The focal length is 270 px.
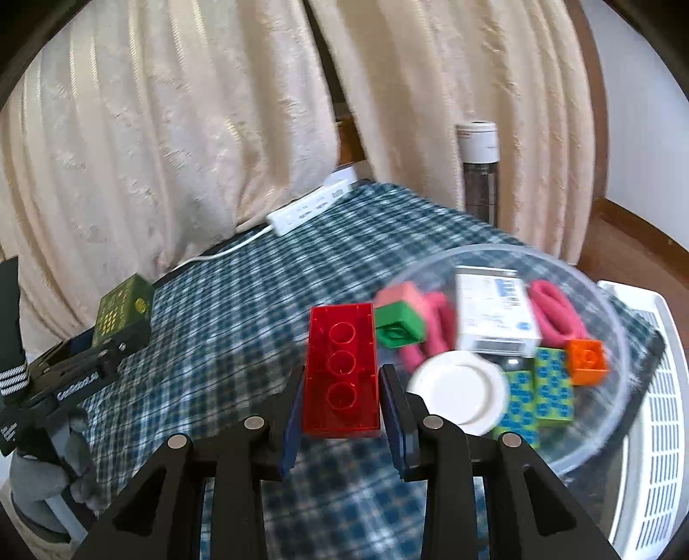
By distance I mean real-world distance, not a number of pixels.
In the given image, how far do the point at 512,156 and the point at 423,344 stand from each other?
2.552 ft

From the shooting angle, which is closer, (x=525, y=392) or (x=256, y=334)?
(x=525, y=392)

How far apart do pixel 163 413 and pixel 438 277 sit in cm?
34.0

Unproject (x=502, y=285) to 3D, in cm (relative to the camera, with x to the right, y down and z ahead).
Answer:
(13.9, -1.6, 20.7)

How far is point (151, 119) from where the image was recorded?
0.963 ft

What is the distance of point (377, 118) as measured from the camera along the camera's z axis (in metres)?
0.507

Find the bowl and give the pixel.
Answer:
(603,302)

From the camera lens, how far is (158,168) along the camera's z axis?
394 mm

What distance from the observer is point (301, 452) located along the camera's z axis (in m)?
0.178

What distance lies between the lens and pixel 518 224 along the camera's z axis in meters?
0.761

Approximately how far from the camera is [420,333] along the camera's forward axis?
197 millimetres

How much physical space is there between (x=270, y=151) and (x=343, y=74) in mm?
239

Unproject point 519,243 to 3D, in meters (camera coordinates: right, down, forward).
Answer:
(0.222, -0.077, 0.282)

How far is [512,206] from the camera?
2.368ft

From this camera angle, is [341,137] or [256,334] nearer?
[256,334]

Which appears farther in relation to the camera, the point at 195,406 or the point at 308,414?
the point at 195,406

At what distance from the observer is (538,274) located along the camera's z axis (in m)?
0.233

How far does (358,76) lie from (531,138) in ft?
2.144

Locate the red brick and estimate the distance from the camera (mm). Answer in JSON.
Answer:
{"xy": [342, 371], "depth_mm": 118}
